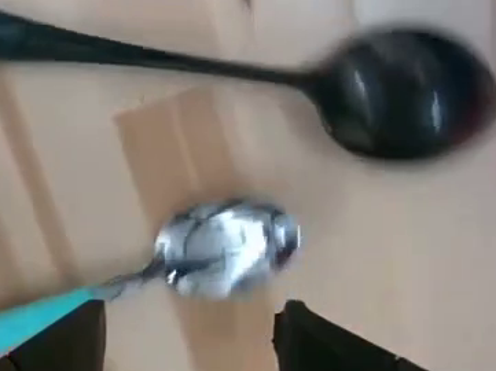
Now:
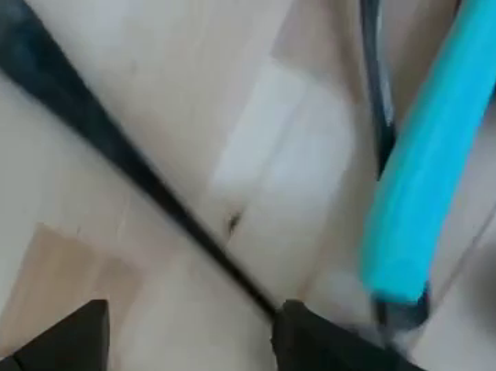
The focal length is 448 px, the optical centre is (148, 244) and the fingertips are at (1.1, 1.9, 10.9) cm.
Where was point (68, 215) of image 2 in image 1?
[127, 96]
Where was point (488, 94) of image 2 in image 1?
out of view
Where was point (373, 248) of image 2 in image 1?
out of view
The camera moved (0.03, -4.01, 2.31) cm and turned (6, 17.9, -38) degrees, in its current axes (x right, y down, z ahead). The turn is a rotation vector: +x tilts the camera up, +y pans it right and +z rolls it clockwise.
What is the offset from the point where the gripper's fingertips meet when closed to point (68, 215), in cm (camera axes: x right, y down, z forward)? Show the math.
In image 1: (127, 96)
Lens distortion: small
Corrected for the turn = (127, 96) rotated by (-6, -17.9, 38) degrees = (77, 113)
Shift in y = 113 - 215 = -102 px
Pixels from centre = 113 - 244 = -131 px
Depth = (focal length * move down - pixels from centre * move ahead) / shift = (448 * (-4.01) - (-131) * 2.31) / (-102) = (-1796.48 - (-302.61)) / (-102) = -1493.87 / (-102) = 14.6 cm
Right of the camera = (x - centre x) * depth / focal length = (68 - 148) * 14.6 / 448 = -2.6 cm
Down from the camera = (y - centre y) * depth / focal length = (215 - 244) * 14.6 / 448 = -0.9 cm
Offset = (right, down, depth) - fingertips = (-2.6, -0.9, 14.6) - (1.1, 1.9, 10.9) = (-3.7, -2.8, 3.7) cm
If I closed now, would that point be between the fingertips? no
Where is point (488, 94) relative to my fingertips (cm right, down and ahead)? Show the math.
In image 1: out of view, so can't triangulate
Estimated depth ≈ 11.8 cm
Right of the camera ≈ 9.1 cm
Down from the camera ≈ -4.0 cm
Offset = (right, down, depth) - fingertips = (9.1, -4.0, 11.8) - (1.1, 1.9, 10.9) = (8.0, -5.9, 0.9) cm
If I closed now, would that point be between the fingertips? no
